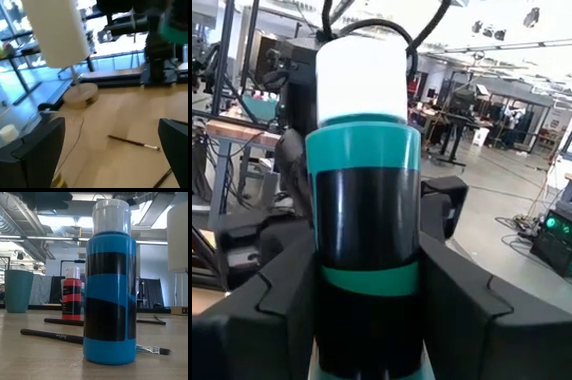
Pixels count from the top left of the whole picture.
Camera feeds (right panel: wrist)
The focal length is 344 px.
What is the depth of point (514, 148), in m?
5.57
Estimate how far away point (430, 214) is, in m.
0.23
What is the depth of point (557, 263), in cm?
309.3
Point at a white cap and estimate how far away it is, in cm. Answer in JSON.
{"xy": [363, 74], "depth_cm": 8.8}
